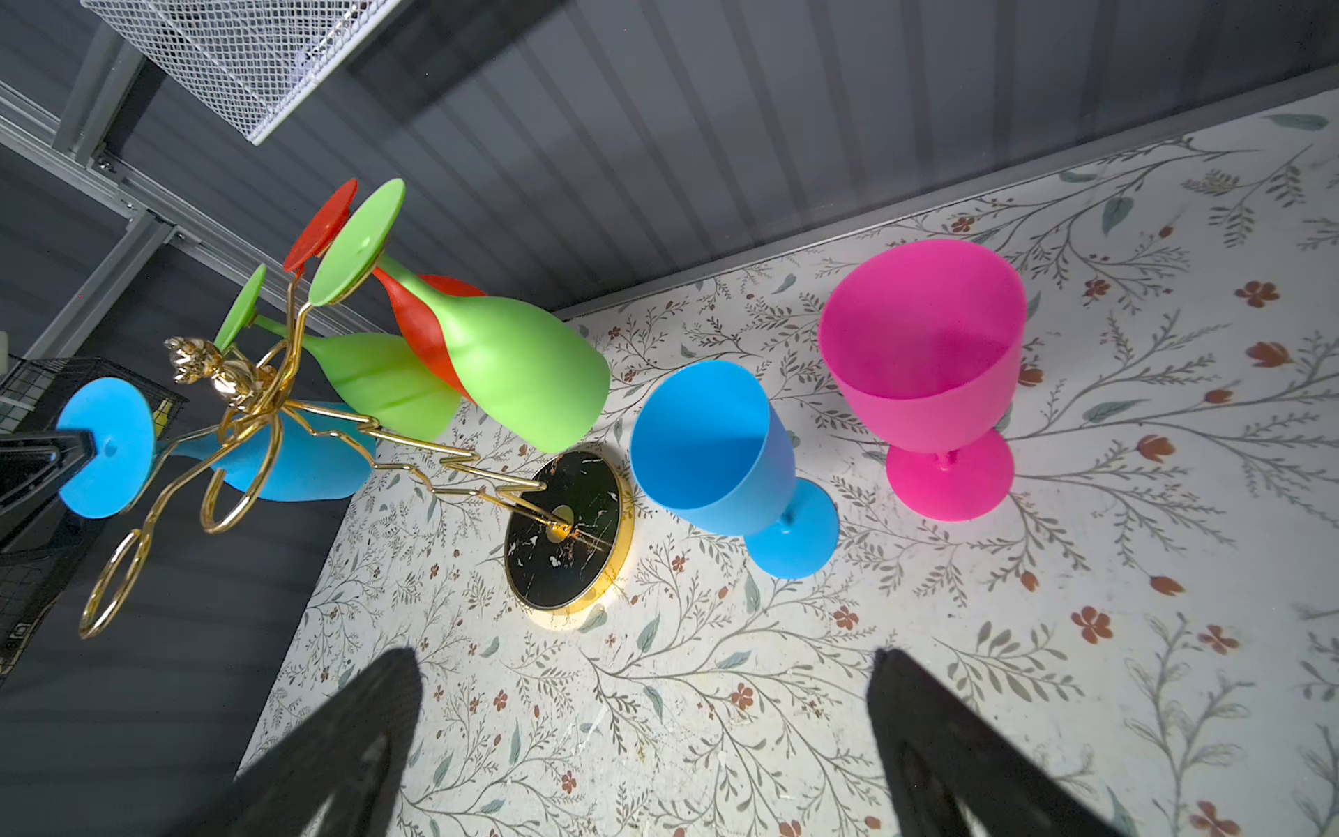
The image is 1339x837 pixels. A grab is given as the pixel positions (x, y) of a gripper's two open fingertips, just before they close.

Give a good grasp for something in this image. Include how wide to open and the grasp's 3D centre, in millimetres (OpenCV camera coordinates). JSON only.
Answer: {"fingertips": [[836, 416], [1046, 351]], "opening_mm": 90, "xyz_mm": [138, -10, 224]}

